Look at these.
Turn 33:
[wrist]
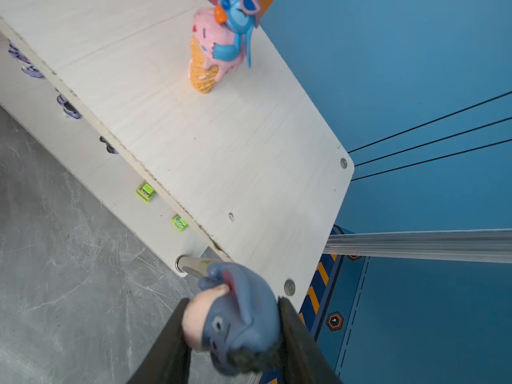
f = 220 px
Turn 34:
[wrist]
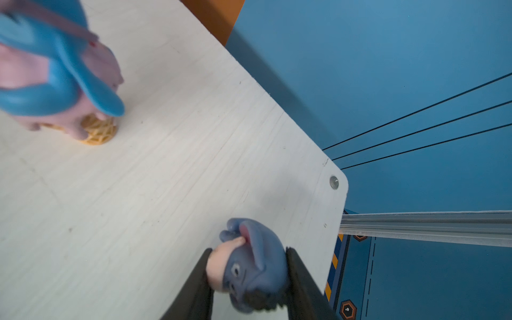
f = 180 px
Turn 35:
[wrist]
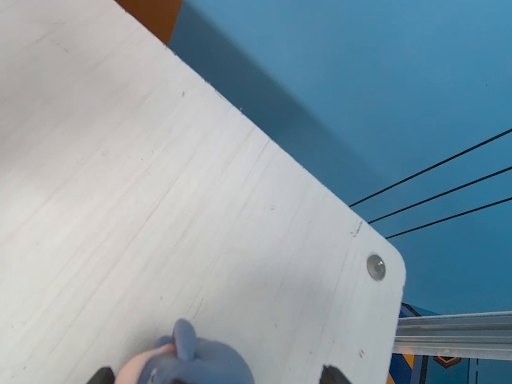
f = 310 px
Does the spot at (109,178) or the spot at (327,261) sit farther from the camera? The spot at (327,261)
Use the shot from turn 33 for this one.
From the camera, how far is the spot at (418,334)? ~46.1 centimeters
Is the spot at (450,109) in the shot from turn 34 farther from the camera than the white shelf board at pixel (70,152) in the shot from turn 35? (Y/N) Y
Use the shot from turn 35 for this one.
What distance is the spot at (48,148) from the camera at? ~10.7 centimeters
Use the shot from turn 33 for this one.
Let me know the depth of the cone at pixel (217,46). ~12.6 centimeters
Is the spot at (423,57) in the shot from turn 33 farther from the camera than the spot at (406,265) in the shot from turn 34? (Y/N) N
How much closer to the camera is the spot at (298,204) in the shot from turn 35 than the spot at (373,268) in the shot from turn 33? 45.8 centimeters
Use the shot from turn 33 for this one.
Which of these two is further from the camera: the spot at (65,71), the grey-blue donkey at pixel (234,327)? The spot at (65,71)
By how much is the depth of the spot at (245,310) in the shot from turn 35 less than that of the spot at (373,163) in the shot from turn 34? 27.8 centimeters
